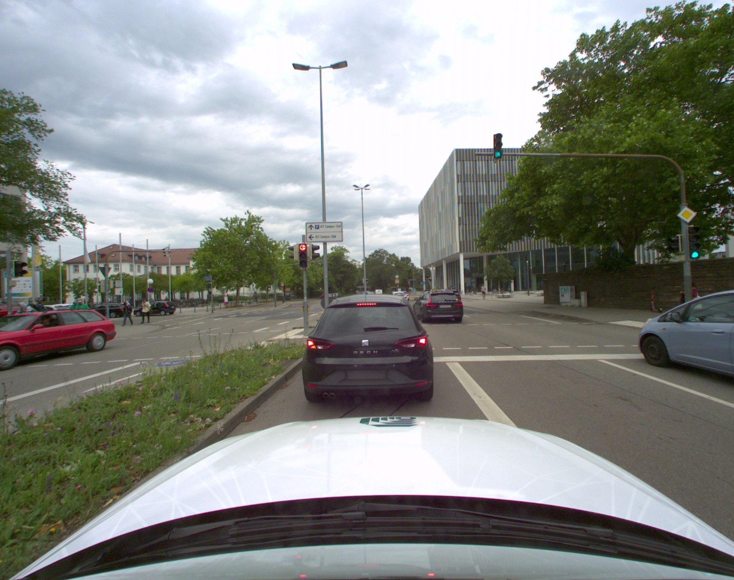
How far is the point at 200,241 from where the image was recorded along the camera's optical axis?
44085mm

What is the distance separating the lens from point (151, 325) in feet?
78.8

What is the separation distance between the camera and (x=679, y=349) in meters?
5.65

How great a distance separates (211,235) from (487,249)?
3733cm

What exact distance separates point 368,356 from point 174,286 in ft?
207

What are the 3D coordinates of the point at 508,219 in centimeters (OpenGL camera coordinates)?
(855, 419, -2015)

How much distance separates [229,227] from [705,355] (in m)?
47.6

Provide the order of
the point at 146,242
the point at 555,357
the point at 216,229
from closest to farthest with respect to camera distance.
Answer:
1. the point at 555,357
2. the point at 216,229
3. the point at 146,242

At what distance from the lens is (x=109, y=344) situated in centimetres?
1218

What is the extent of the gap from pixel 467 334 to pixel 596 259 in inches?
520

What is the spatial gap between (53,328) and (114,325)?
1.99 metres

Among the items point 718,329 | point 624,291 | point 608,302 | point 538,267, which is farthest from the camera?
point 538,267

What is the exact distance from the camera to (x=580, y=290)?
21.8m

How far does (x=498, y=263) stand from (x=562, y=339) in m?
42.1

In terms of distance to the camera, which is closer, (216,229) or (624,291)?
(624,291)

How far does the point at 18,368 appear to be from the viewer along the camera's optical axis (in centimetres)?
922

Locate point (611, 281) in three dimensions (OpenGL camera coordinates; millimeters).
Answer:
(14058, 492, -19059)

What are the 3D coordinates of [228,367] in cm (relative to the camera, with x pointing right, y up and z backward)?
(-232, -129, -592)

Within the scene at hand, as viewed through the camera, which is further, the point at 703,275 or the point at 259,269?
the point at 259,269

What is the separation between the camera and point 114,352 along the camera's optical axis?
37.4ft

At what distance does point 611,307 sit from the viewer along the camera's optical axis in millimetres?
18978

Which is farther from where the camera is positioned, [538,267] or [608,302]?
[538,267]

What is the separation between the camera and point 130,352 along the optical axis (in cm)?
1109
